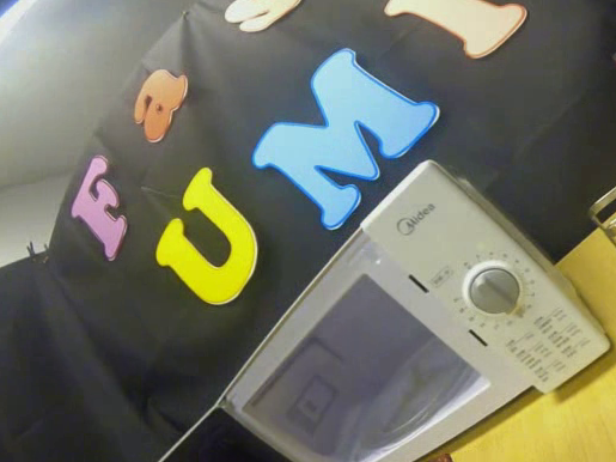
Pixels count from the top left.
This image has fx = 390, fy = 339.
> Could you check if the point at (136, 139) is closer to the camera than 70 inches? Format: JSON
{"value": true}
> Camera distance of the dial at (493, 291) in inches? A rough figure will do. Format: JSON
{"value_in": 10}
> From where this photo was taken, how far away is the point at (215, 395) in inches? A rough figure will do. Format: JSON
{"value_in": 38}
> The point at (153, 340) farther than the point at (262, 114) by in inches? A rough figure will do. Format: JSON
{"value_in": 8}
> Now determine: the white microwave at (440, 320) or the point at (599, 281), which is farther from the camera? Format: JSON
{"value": "point at (599, 281)"}
